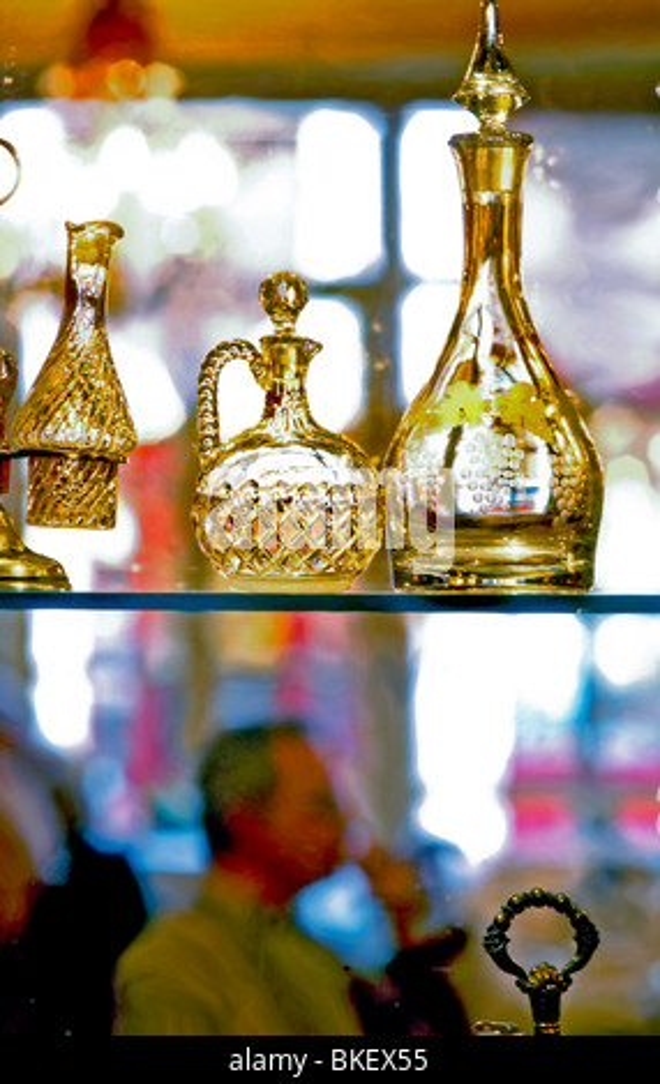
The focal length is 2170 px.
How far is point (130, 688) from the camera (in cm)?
145.5
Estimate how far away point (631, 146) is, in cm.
147.0
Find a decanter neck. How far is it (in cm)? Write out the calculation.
Position in the image: (492, 206)
Endpoints: (492, 134), (499, 287)
Size in the image = √((499 - 492)² + (287 - 134)²) = 153 px
Real size ≈ 9.1 cm
Depth = focal length · real size / size in the image = 2170 · 9.1 / 153 = 129.1 cm
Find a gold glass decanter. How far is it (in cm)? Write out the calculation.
Position in the image: (282, 471)
Endpoints: (261, 284), (296, 589)
Size in the image = √((296 - 261)² + (589 - 284)²) = 307 px
Real size ≈ 17.9 cm
Depth = focal length · real size / size in the image = 2170 · 17.9 / 307 = 126.5 cm
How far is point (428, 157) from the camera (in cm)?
147.6
